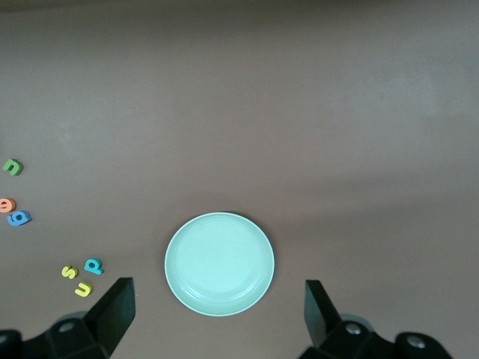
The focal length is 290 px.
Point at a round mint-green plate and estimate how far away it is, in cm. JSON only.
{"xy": [220, 258], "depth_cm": 54.3}
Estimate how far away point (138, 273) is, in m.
0.546
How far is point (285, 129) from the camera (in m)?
0.521
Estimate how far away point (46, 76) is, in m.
0.496
